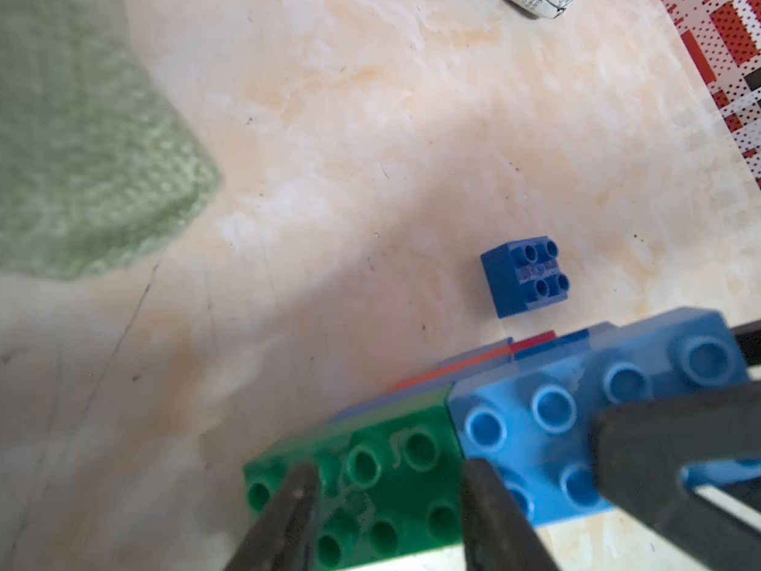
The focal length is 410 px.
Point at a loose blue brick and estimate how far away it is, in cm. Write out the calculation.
Position in the image: (526, 273)
Opposite edges: (488, 285), (558, 265)
Span in the image = √((558 − 488)² + (285 − 265)²) = 73 px
True span ≈ 3.6 cm
Depth = focal length × true span / span in the image = 410 × 3.6 / 73 = 20.2 cm
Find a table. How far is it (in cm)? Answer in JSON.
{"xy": [367, 108], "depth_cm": 19.9}
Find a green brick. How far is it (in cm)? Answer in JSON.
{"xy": [379, 514], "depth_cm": 10.6}
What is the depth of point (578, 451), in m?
0.095
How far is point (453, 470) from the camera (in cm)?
10.2
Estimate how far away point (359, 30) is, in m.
0.211
